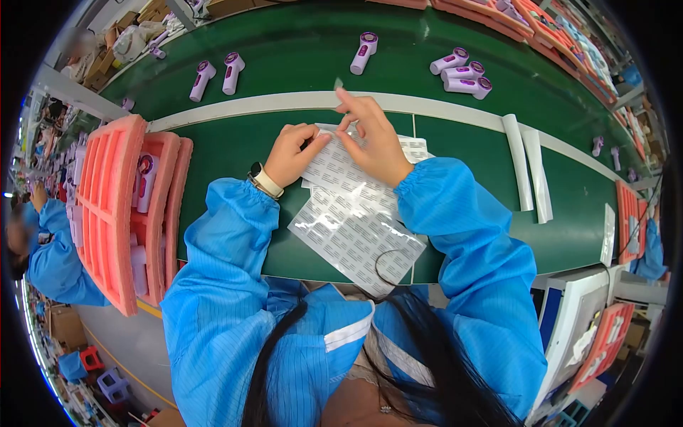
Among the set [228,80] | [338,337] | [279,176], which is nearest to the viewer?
[338,337]

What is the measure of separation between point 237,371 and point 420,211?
27.9 centimetres

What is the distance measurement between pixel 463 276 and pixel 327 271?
0.681 ft

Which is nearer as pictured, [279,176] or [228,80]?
[279,176]

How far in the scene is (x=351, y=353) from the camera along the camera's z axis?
6.93 inches

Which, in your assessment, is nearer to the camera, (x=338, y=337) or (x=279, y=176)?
(x=338, y=337)

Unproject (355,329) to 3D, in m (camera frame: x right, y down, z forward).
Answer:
(0.013, 0.108, 0.192)

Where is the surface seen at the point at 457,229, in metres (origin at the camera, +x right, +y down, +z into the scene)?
(0.153, 0.016, 0.263)

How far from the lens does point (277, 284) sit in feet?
1.641

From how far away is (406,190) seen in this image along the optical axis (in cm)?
28.6

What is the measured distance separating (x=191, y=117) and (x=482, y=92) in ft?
1.994

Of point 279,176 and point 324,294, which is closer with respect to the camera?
point 279,176

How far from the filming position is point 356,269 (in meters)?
0.340

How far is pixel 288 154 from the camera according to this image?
0.934 ft

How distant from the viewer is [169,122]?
36.1 centimetres

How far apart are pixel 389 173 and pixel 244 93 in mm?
355

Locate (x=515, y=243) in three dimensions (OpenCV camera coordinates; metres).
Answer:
(0.264, 0.040, 0.256)

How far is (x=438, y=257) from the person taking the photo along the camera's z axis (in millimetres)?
337

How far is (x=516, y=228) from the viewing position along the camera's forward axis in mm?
325

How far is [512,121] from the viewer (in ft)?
1.014

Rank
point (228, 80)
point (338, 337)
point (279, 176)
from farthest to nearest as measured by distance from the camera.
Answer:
point (228, 80)
point (279, 176)
point (338, 337)

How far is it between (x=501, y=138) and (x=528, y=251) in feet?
0.806

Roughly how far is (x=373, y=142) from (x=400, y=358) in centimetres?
23.9
